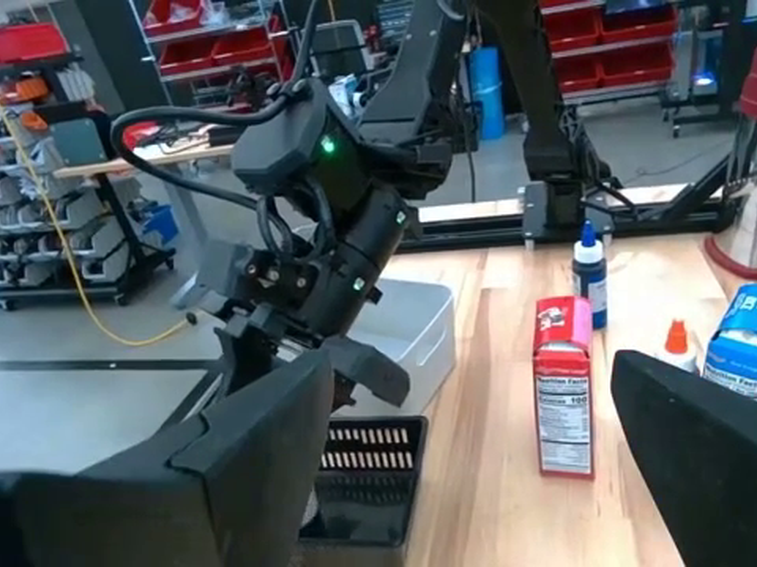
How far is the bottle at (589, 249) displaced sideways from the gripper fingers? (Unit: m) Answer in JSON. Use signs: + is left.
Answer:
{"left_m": -0.148}
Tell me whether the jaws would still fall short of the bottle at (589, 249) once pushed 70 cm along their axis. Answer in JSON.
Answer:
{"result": false}
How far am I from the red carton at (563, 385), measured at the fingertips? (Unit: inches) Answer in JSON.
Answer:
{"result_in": 10.0}
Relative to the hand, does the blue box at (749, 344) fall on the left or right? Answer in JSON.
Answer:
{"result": "right"}
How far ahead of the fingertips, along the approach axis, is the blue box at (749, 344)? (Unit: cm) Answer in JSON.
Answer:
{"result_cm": 18.5}
